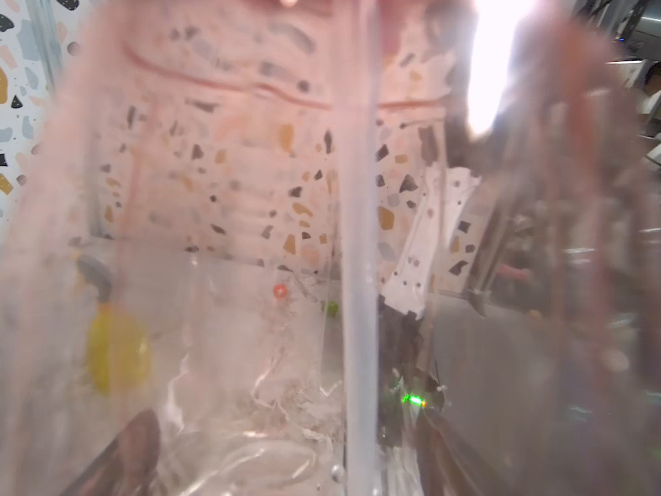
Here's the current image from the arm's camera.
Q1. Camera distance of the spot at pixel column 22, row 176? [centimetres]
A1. ~58.8 centimetres

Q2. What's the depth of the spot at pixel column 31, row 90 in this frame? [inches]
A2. ~22.8 inches

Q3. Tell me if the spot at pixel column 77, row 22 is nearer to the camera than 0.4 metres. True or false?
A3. false

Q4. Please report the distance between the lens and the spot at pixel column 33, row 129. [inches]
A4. ~23.6 inches

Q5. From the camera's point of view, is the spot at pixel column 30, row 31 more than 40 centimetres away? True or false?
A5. true

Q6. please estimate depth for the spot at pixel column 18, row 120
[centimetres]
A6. ~56.6 centimetres

